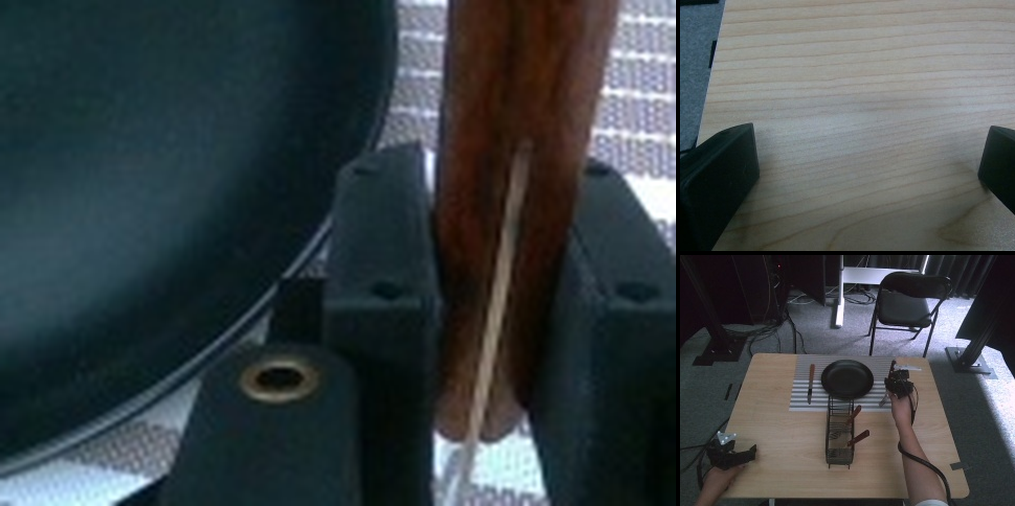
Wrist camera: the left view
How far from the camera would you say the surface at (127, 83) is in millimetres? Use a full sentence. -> The camera is separated from the surface at (127, 83) by 254mm.
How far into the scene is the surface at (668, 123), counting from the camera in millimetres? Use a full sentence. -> The surface at (668, 123) appears at a camera distance of 233mm.
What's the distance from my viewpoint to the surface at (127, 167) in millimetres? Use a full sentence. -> The z-distance from the camera to the surface at (127, 167) is 240mm.
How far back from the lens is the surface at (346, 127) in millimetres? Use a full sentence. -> In camera coordinates, the surface at (346, 127) has a depth of 219mm.
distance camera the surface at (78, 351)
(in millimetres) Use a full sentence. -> As far as I can tell, the surface at (78, 351) is 210mm from the camera.
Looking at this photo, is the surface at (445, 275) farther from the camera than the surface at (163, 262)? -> nope
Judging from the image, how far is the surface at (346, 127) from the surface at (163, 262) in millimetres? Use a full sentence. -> The distance of the surface at (346, 127) from the surface at (163, 262) is about 51mm.
